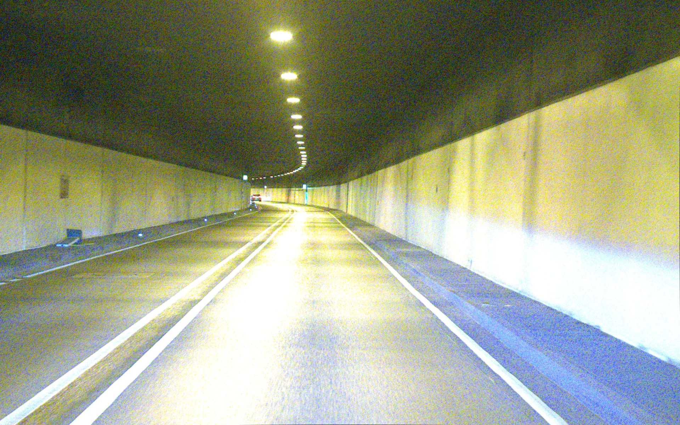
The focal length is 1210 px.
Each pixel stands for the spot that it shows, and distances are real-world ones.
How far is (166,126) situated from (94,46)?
2196 centimetres

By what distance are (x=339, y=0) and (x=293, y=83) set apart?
49.0ft

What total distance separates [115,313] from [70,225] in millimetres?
15830

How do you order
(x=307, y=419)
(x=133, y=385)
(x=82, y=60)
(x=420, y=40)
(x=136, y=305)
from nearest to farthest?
1. (x=307, y=419)
2. (x=133, y=385)
3. (x=136, y=305)
4. (x=420, y=40)
5. (x=82, y=60)

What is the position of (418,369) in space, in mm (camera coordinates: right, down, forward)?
(749, 1481, 11193)

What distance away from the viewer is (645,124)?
11.7m

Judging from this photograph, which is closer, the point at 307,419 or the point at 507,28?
the point at 307,419

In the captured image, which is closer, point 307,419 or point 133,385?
point 307,419

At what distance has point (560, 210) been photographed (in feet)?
51.6

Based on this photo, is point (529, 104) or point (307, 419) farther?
point (529, 104)

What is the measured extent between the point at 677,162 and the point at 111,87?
2776 centimetres

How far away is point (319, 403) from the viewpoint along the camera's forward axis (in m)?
9.26

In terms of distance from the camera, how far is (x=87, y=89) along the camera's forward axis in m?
31.5

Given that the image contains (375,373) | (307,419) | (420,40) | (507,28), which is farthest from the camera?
(420,40)

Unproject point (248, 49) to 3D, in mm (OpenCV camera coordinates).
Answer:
(-1997, -3539, 27174)

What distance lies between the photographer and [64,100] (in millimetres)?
29965

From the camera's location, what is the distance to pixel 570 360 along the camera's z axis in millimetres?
11095

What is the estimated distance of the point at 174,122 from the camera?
51838 mm

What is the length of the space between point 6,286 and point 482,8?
935 centimetres

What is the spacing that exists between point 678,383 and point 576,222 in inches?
200

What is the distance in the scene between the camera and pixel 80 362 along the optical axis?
445 inches

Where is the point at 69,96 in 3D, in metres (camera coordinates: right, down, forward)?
(-6.73, -2.79, 30.49)

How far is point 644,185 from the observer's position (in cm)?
1163
